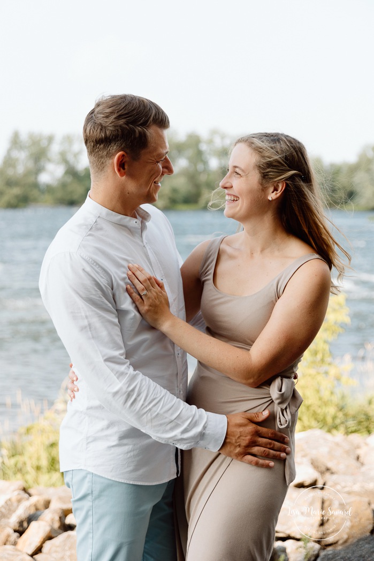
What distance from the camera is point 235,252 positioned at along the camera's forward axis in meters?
2.08

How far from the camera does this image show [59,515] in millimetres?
2990

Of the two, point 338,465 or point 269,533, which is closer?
point 269,533

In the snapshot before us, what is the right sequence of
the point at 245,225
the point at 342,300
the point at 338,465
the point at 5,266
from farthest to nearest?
1. the point at 5,266
2. the point at 342,300
3. the point at 338,465
4. the point at 245,225

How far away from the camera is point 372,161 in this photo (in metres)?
34.6

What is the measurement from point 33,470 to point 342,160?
1473 inches

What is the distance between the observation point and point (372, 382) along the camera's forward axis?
18.6 ft

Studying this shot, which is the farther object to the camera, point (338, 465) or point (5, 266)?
point (5, 266)

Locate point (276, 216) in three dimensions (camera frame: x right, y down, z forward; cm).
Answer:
(31, -22, 199)

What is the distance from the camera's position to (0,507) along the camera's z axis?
3143 mm

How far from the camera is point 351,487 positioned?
320 cm

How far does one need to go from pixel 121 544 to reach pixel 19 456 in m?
2.82

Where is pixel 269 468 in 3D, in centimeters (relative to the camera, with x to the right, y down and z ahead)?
(26, 59, 182)

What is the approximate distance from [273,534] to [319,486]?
139cm

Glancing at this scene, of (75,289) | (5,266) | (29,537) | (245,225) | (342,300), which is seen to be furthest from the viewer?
(5,266)

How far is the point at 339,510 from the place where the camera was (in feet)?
9.78

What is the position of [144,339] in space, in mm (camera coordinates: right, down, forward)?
(-132, 182, 1775)

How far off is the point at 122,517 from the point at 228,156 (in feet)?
4.18

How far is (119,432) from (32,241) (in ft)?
105

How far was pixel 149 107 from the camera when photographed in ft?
5.74

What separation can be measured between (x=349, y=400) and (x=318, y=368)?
0.60m

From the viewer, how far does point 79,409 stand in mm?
1785

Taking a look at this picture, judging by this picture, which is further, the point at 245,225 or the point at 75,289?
the point at 245,225
